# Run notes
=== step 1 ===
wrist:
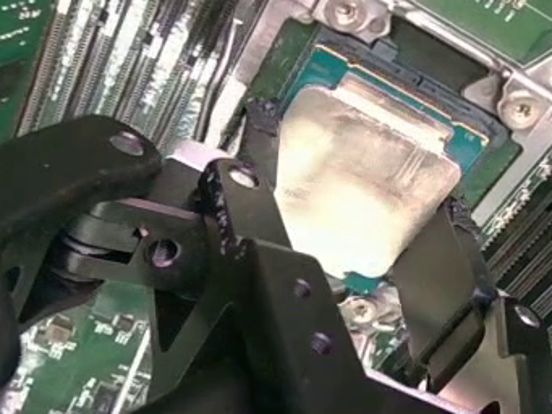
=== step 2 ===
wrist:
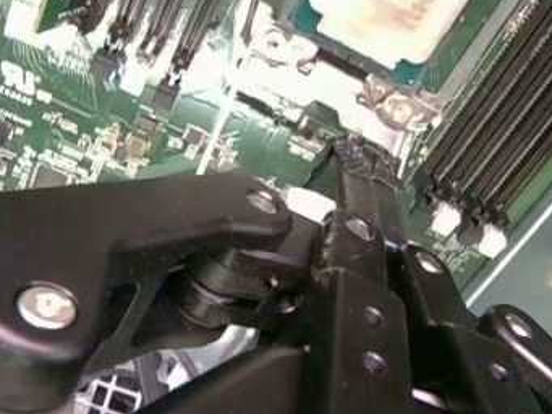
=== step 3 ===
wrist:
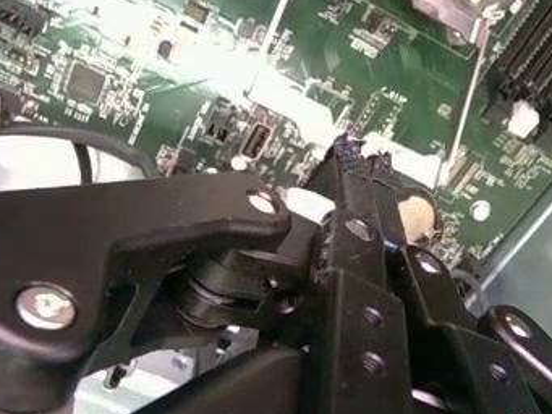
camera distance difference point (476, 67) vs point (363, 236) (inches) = 3.2
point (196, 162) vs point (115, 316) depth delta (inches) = 5.4
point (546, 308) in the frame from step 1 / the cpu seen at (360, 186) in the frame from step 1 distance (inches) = 3.0
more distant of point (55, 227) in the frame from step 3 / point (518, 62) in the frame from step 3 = point (518, 62) in the frame from step 3
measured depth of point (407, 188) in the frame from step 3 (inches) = 9.2
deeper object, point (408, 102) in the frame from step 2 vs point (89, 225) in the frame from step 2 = point (408, 102) in the frame from step 2
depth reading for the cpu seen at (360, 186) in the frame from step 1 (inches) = 5.8
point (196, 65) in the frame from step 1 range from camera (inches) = 5.8
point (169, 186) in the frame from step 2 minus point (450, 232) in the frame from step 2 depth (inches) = -4.6
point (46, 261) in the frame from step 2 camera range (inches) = 3.0
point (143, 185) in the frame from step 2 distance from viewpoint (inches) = 4.0
